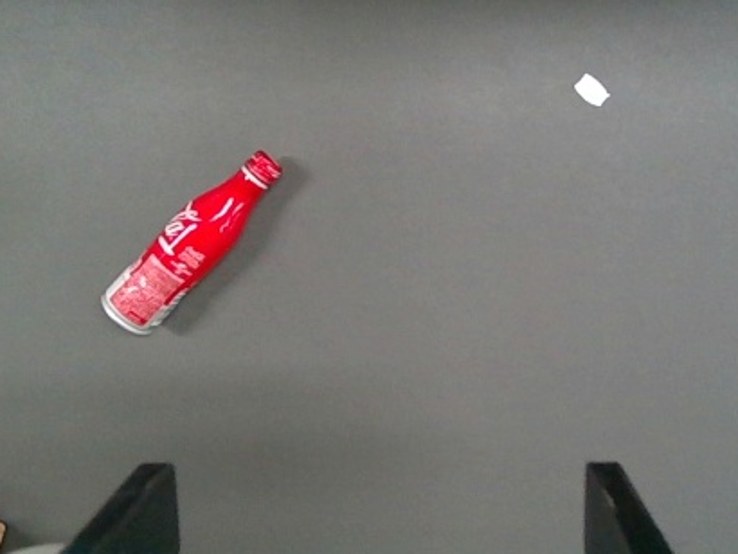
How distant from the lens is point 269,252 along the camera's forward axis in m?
0.600

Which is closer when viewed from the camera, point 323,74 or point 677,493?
point 323,74

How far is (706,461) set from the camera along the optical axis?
0.611 meters

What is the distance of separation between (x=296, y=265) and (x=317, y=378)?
0.099 meters

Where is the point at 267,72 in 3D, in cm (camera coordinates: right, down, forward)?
(-8.2, -16.6, 57.6)

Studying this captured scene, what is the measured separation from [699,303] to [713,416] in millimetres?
101

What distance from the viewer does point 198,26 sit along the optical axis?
22.55 inches

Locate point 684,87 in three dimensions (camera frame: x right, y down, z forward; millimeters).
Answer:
(255, -153, 554)

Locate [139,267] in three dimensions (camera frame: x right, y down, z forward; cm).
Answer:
(-17.7, -0.8, 56.9)

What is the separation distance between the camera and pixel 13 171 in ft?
1.976

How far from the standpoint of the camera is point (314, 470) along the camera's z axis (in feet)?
2.082

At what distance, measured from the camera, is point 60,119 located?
59.4 centimetres

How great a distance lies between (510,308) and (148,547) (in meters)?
0.488

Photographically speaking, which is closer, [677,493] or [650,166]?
[650,166]

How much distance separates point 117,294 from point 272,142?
0.554 ft

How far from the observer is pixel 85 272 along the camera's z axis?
0.614 meters

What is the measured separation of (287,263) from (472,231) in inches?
6.14

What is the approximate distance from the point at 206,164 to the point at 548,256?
0.292 metres

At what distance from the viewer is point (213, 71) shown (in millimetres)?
578

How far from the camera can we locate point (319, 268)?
0.601m

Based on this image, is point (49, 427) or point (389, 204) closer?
point (389, 204)
